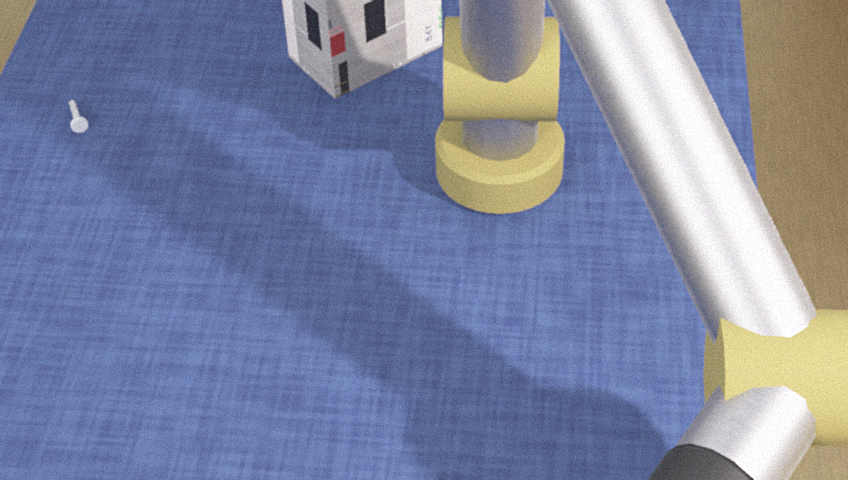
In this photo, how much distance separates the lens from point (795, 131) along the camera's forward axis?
1985 millimetres

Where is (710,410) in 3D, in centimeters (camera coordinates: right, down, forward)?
(13.4, 8.0, 64.7)

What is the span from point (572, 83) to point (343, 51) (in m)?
0.17

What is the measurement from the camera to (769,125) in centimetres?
199.6

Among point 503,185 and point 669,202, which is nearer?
point 669,202

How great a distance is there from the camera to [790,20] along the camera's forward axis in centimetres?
216.3

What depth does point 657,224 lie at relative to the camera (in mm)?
680

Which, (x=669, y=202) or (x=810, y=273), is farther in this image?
(x=810, y=273)

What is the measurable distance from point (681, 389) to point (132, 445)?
0.33m

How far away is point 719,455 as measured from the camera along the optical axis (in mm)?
625

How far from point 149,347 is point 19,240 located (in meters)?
0.14

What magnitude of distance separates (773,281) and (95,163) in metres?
0.52

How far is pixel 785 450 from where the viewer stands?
635mm

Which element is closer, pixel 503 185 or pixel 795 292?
pixel 795 292

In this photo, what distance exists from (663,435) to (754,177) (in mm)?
233

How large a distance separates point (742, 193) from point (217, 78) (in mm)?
504

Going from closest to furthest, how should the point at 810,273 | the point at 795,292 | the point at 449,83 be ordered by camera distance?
the point at 795,292, the point at 449,83, the point at 810,273

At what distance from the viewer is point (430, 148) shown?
98.5 centimetres

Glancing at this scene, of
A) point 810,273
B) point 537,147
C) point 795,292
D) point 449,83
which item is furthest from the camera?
point 810,273

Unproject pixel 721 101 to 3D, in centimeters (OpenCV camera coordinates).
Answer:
(21.7, -10.1, 101.2)

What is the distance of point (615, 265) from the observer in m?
0.90

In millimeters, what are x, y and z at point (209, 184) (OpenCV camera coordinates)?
(-149, -39, 966)

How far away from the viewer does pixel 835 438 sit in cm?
65.7
